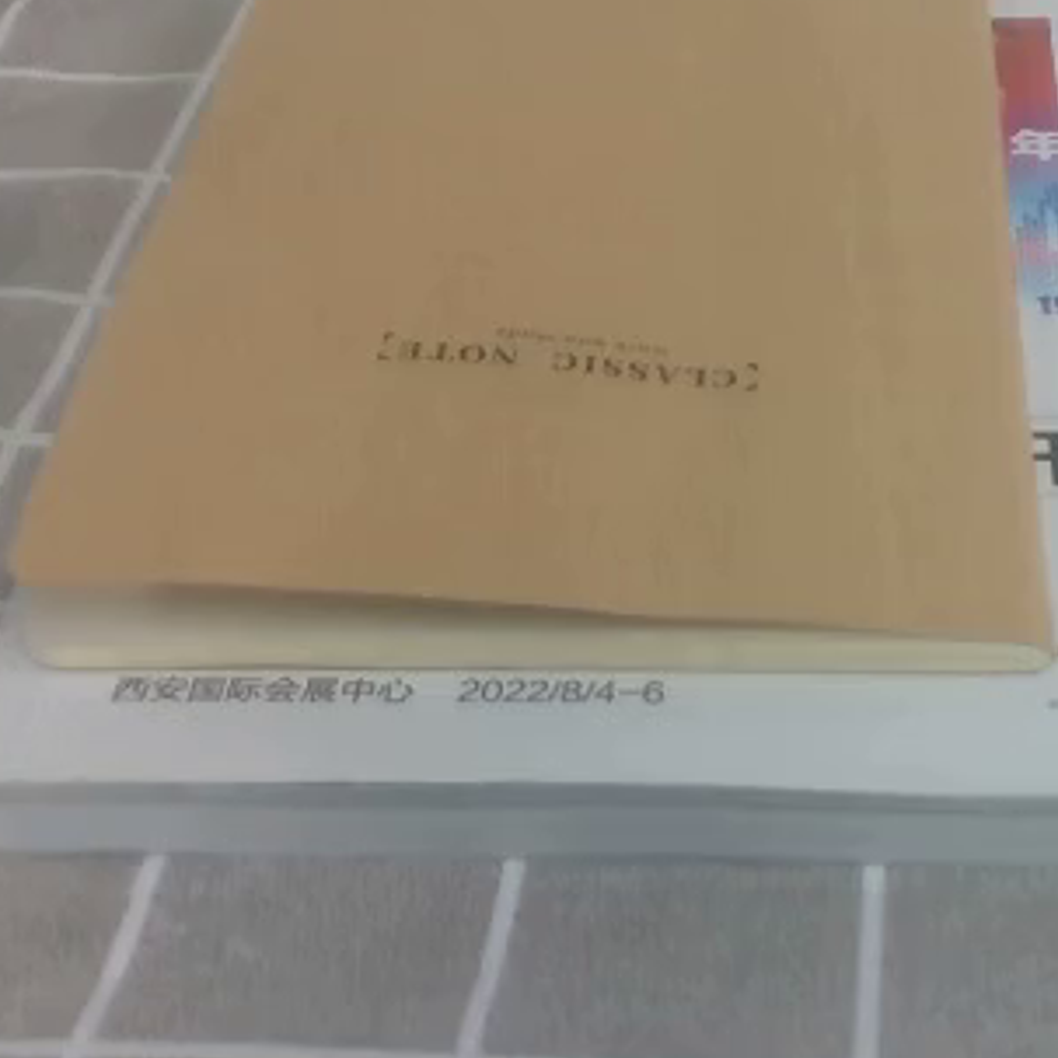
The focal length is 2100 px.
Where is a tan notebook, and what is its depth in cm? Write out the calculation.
Location: (584, 253)
Edge pixels: (128, 274), (1014, 288)
Apparent span = √((1014 − 128)² + (288 − 274)²) = 886 px
Physical span ≈ 14.0 cm
Distance = focal length × physical span / apparent span = 2100 × 14.0 / 886 = 33.2 cm
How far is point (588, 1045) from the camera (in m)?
0.25
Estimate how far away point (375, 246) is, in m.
0.34
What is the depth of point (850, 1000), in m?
0.26
